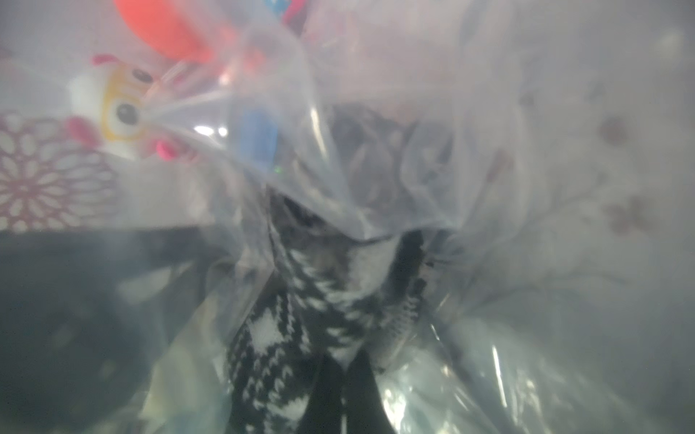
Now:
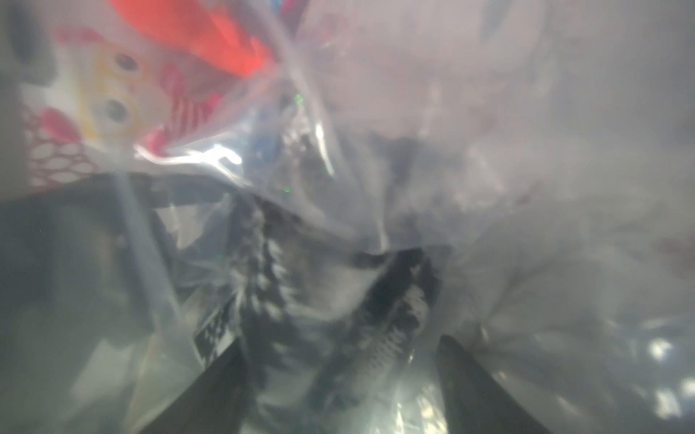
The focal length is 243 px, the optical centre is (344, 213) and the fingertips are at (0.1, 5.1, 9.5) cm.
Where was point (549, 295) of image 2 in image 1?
[518, 261]
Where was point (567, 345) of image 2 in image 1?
[531, 302]
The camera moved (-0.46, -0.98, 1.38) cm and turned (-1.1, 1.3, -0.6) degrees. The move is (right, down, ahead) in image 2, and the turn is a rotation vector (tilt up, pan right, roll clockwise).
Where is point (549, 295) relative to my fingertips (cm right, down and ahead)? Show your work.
In image 1: (518, 261)
Lens distortion: small
Without the rotation = (518, 261) rotated by (1.1, -1.3, 0.6) degrees = (509, 257)
Shift in x = 509 - 549 = -40 px
Pixels from centre = 509 - 344 = 165 px
Depth = (focal length * move right - pixels from centre * move ahead) / shift = (243 * (-0.46) - 165 * 1.38) / (-40) = (-111.78 - 227.7) / (-40) = -339.48 / (-40) = 8.5 cm
Right of the camera ~ 7.2 cm
Down from the camera ~ 2.7 cm
From the fingertips = (right, down, depth) - fingertips = (7.2, 2.7, 8.5) - (0.1, 5.1, 9.5) = (7.1, -2.4, -1.0) cm
Between the fingers? no
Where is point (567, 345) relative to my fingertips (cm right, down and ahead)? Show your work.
In image 1: (531, 302)
Lens distortion: small
Without the rotation = (531, 302) rotated by (1.1, -1.3, 0.6) degrees = (520, 297)
Shift in y = 297 - 345 = -48 px
Pixels from centre = 297 - 213 = 84 px
Depth = (focal length * move down - pixels from centre * move ahead) / shift = (243 * (-0.98) - 84 * 1.38) / (-48) = (-238.14 - 115.92) / (-48) = -354.06 / (-48) = 7.4 cm
Right of the camera ~ 6.8 cm
Down from the camera ~ 3.8 cm
From the fingertips = (right, down, depth) - fingertips = (6.8, 3.8, 7.4) - (0.1, 5.1, 9.5) = (6.7, -1.3, -2.1) cm
Between the fingers? no
